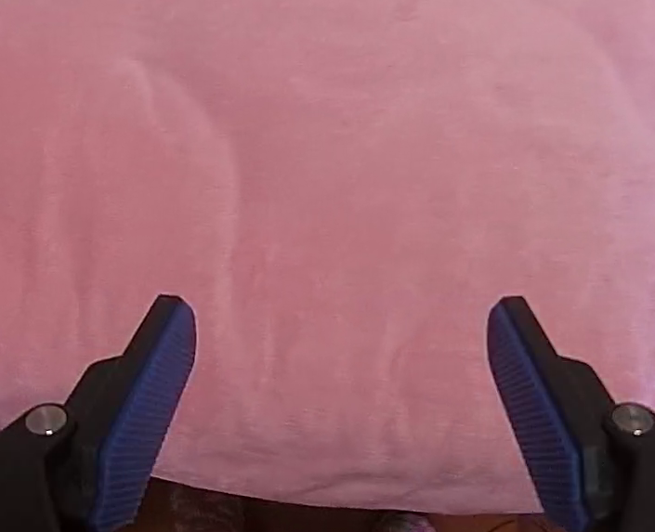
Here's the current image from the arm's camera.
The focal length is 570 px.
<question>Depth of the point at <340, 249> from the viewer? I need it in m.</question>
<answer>0.479 metres</answer>
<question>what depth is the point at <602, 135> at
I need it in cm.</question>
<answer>51.4 centimetres</answer>
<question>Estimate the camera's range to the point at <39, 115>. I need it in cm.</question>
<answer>49.5 centimetres</answer>
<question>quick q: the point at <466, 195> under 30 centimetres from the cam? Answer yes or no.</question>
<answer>no</answer>
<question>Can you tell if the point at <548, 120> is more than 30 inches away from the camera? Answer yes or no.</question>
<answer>no</answer>
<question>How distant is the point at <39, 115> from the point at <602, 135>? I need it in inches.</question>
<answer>22.0 inches</answer>
